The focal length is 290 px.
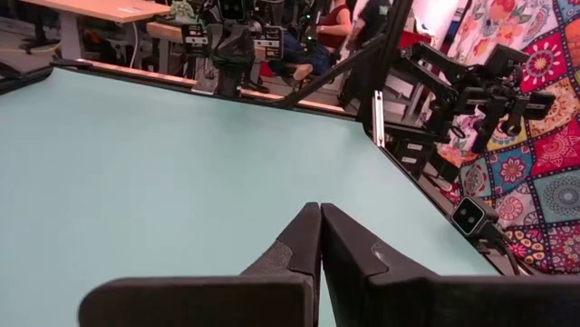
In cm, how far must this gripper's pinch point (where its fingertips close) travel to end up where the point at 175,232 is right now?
23.9

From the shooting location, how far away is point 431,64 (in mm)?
690

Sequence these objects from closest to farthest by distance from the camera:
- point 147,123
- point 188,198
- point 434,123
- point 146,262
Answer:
point 146,262
point 188,198
point 147,123
point 434,123

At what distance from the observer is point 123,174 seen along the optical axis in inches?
14.54

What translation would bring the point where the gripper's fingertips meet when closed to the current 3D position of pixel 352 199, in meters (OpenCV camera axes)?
(0.082, 0.031, 0.340)

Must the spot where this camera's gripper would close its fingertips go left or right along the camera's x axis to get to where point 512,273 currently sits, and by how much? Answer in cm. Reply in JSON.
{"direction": "right", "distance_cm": 26.8}

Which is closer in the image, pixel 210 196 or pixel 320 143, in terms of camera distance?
pixel 210 196

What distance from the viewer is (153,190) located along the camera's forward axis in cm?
35.8

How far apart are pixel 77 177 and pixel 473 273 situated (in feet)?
1.603

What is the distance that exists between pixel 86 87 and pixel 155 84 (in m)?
0.151

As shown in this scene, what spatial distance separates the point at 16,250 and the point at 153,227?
0.345 ft

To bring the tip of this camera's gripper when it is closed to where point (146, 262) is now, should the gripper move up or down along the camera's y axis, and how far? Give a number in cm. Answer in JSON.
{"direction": "down", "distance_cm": 6.7}

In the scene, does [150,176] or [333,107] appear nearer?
[150,176]

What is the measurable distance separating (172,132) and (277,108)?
33.5cm

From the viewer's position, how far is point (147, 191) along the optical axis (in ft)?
1.159

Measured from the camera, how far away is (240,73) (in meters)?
0.710

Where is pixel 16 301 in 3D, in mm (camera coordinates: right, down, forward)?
(-197, 96, 208)

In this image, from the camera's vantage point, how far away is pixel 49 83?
1.928 feet

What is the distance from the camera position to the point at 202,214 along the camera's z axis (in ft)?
1.114

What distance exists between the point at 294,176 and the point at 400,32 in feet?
1.523

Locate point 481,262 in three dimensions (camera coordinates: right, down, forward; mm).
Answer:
(245, 125, 376)

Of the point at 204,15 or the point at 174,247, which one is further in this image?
the point at 204,15

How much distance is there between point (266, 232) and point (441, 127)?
0.619 meters

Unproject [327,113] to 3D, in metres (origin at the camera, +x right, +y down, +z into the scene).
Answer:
(0.097, -0.145, 0.817)

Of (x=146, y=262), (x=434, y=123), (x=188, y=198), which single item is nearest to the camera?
(x=146, y=262)

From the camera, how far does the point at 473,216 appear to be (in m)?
0.402

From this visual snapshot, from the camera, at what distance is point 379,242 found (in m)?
0.074
